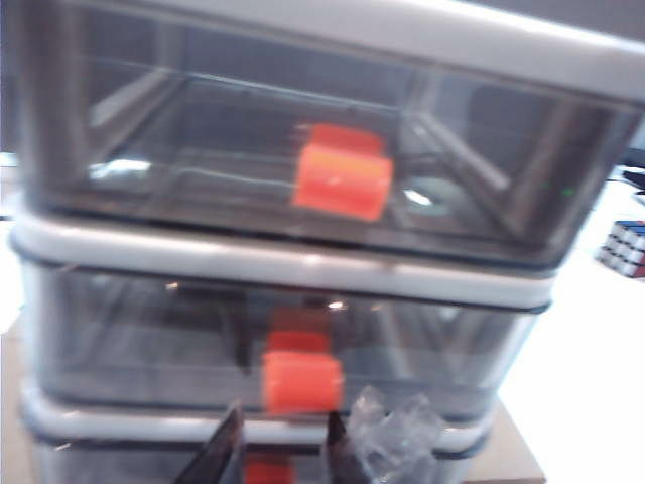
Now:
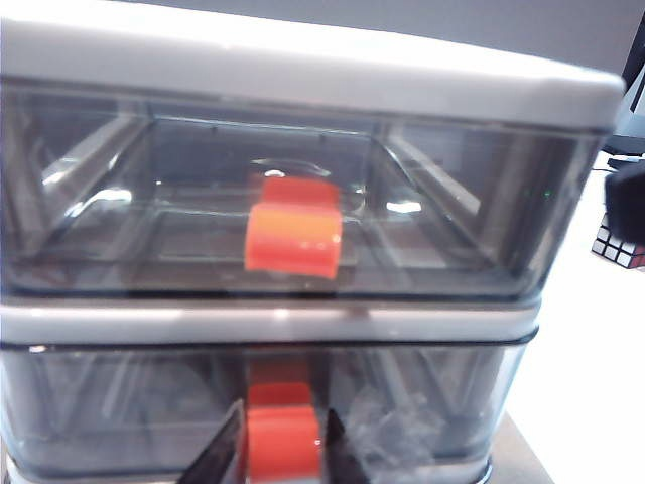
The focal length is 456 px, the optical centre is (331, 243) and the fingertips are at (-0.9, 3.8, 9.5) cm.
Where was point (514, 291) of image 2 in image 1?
[534, 262]
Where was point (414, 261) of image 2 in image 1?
[438, 229]
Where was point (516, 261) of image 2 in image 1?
[539, 235]
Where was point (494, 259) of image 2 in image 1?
[517, 231]
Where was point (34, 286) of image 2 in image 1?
[74, 209]
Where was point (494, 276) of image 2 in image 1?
[516, 247]
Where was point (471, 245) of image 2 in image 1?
[494, 219]
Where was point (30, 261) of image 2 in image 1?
[71, 189]
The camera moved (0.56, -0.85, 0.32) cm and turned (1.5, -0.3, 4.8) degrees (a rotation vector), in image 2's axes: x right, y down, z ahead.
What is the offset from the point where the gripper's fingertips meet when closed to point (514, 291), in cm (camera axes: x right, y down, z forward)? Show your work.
In image 1: (534, 262)
Lens distortion: small
Without the rotation = (534, 262) rotated by (-1.5, 0.3, -4.8) degrees = (538, 257)
Disparity in y = 257 − 291 = -34 px
Pixels from centre = 257 − 243 = 14 px
Depth = (focal length × move down − pixels from centre × move ahead) / disparity = (456 × (-0.85) − 14 × 0.32) / (-34) = (-387.6 − 4.48) / (-34) = -392.08 / (-34) = 11.5 cm
Right of the camera = (x − centre x) × depth / focal length = (514 − 331) × 11.5 / 456 = 4.6 cm
Down from the camera = (y − centre y) × depth / focal length = (291 − 243) × 11.5 / 456 = 1.2 cm
Offset = (right, down, depth) − fingertips = (4.6, 1.2, 11.5) − (-0.9, 3.8, 9.5) = (5.5, -2.6, 2.0) cm
Between the fingers? no
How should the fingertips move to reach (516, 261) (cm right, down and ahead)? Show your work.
In image 1: (539, 235)
Lens distortion: small
Without the rotation = (539, 235) rotated by (-1.5, 0.3, -4.8) degrees = (541, 229)
Disparity in y = 229 − 261 = -32 px
Pixels from centre = 229 − 243 = -14 px
Depth = (focal length × move down − pixels from centre × move ahead) / disparity = (456 × (-0.85) − (-14) × 0.32) / (-32) = (-387.6 − (-4.48)) / (-32) = -383.12 / (-32) = 12.0 cm
Right of the camera = (x − centre x) × depth / focal length = (516 − 331) × 12.0 / 456 = 4.9 cm
Down from the camera = (y − centre y) × depth / focal length = (261 − 243) × 12.0 / 456 = 0.5 cm
Offset = (right, down, depth) − fingertips = (4.9, 0.5, 12.0) − (-0.9, 3.8, 9.5) = (5.8, -3.3, 2.5) cm
Between the fingers? no
